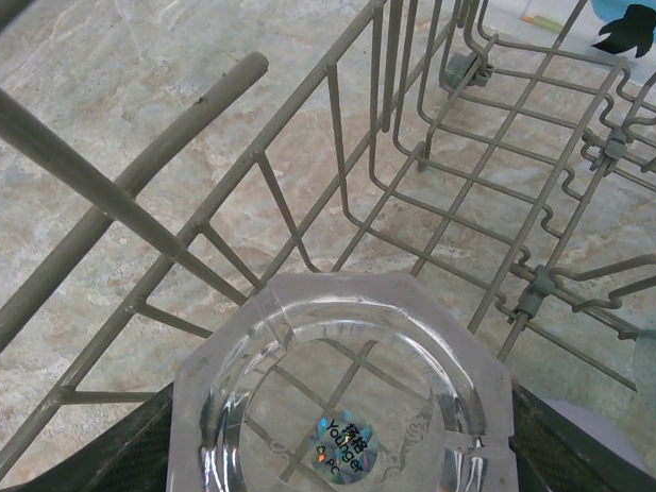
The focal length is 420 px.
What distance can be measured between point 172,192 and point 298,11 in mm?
200

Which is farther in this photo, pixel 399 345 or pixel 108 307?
pixel 108 307

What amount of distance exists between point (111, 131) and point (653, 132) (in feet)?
1.381

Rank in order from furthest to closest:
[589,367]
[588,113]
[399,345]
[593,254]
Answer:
[593,254] > [589,367] > [588,113] > [399,345]

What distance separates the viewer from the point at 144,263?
29.4cm

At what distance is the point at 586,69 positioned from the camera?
0.338 m

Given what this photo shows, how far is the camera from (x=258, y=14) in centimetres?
37.2

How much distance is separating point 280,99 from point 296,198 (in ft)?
0.299

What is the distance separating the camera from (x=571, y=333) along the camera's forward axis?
25.6cm

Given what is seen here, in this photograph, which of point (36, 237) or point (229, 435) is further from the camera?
point (36, 237)

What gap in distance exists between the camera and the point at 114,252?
0.299 meters

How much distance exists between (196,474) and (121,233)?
0.875 ft

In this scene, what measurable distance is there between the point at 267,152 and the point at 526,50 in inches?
8.81

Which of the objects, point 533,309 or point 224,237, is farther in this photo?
point 224,237

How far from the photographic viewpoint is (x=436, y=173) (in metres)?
0.302

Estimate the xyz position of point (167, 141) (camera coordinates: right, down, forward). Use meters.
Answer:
(-0.031, -0.020, 0.079)

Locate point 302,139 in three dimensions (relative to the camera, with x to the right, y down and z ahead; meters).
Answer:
(-0.020, -0.082, 0.321)

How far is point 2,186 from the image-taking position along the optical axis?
1.069 ft

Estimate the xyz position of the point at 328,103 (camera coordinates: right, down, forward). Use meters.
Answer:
(0.000, -0.113, 0.331)

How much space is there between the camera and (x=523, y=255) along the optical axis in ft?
0.891

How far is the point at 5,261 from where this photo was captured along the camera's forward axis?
0.991 feet

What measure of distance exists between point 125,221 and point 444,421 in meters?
0.075

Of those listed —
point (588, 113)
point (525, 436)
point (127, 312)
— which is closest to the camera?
point (525, 436)
